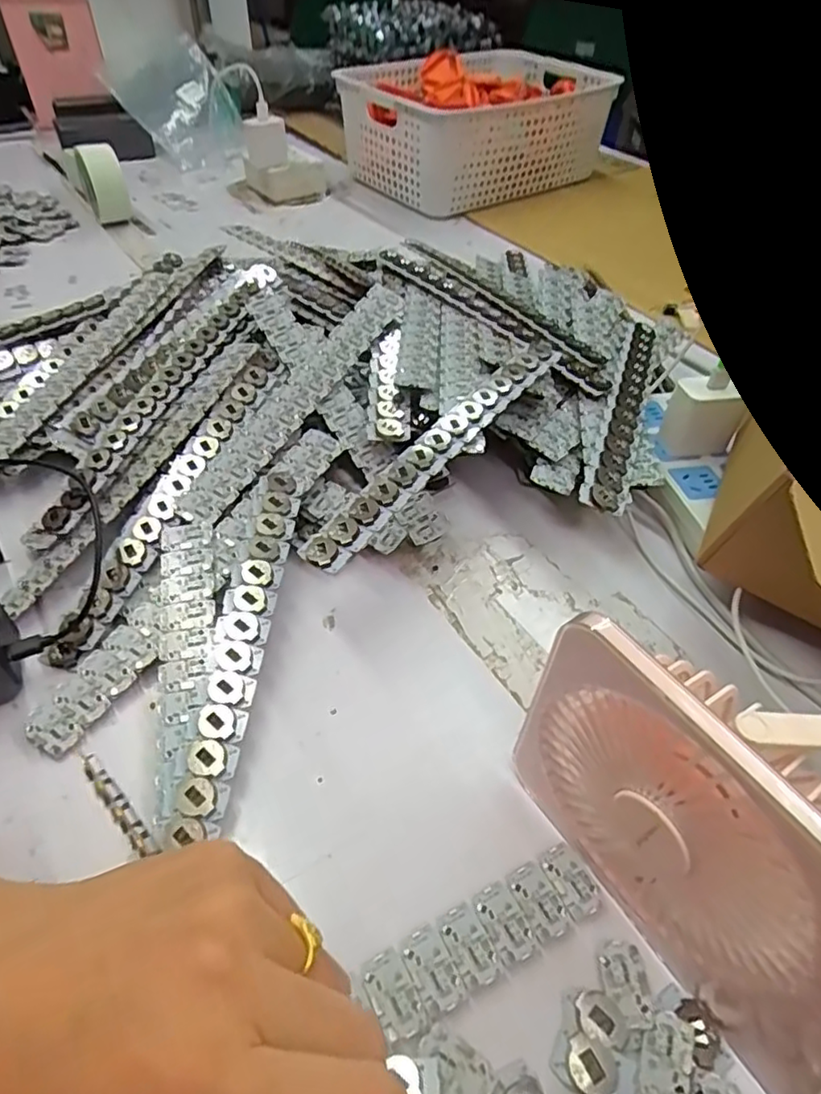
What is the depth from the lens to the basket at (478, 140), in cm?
88.6
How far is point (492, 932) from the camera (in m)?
0.265
